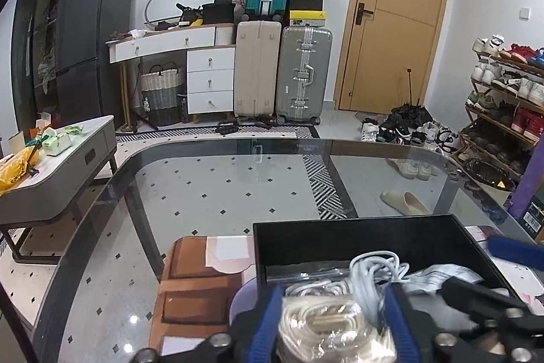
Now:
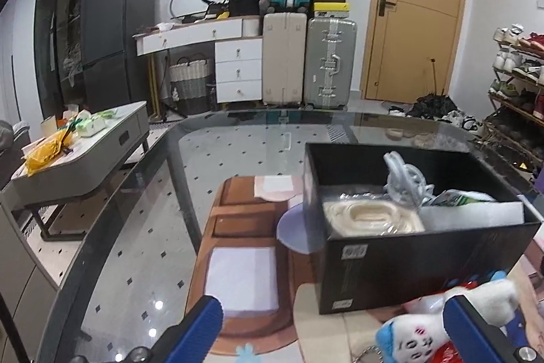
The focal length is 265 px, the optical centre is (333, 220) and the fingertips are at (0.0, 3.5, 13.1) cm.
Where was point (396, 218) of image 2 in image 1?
[361, 324]
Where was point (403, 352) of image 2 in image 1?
out of view
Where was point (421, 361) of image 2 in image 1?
out of view
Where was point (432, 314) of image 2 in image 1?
out of view
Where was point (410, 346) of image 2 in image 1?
out of view
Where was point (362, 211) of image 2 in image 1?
[320, 314]
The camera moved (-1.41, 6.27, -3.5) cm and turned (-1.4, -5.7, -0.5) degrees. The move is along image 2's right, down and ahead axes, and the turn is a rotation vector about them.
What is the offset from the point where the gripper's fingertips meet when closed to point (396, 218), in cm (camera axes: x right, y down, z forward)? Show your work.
Match in image 1: (361, 324)
Lens distortion: small
With the camera's turn undone = (361, 324) rotated by (1.4, 5.7, 0.5) degrees = (387, 318)
Shift in y = 318 - 218 = 100 px
Pixels from centre = 318 - 220 = 98 px
Depth = (focal length * move down - pixels from centre * move ahead) / shift = (265 * 6.27 - 98 * (-3.5)) / 100 = (1661.55 - (-343)) / 100 = 2004.55 / 100 = 20.0 cm
Right of the camera ~ 4.9 cm
Down from the camera ~ -0.2 cm
Offset = (right, down, depth) - fingertips = (4.9, -0.2, 20.0) - (0.0, 3.5, 13.1) = (4.9, -3.7, 6.9) cm
Between the fingers? no
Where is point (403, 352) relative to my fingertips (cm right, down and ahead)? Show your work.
Match in image 1: out of view, so can't triangulate
Depth by eye ~ 13.5 cm
Right of the camera ~ 4.0 cm
Down from the camera ~ 7.5 cm
Offset = (right, down, depth) - fingertips = (4.0, 7.5, 13.5) - (0.0, 3.5, 13.1) = (4.0, 4.0, 0.4) cm
Between the fingers? no
